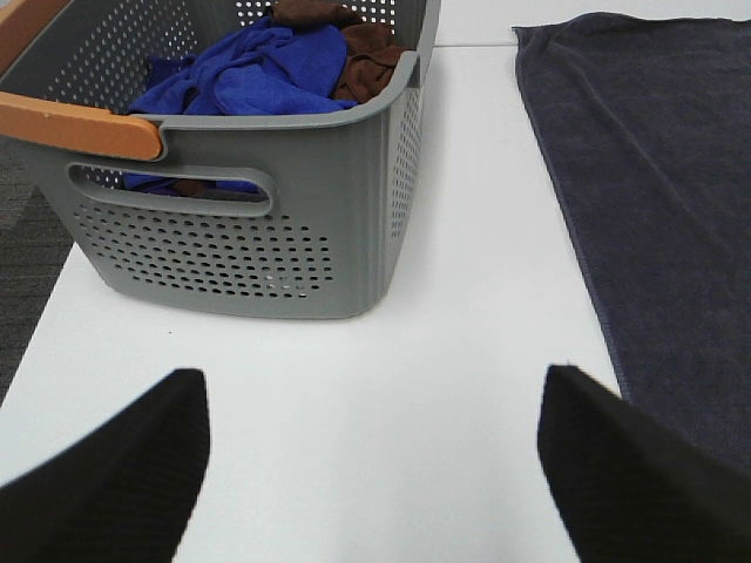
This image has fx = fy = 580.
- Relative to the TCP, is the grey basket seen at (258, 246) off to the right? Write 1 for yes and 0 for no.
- 0
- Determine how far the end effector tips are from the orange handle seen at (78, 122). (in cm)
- 24.6cm.
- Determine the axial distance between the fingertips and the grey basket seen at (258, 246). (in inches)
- Roughly 9.5in.
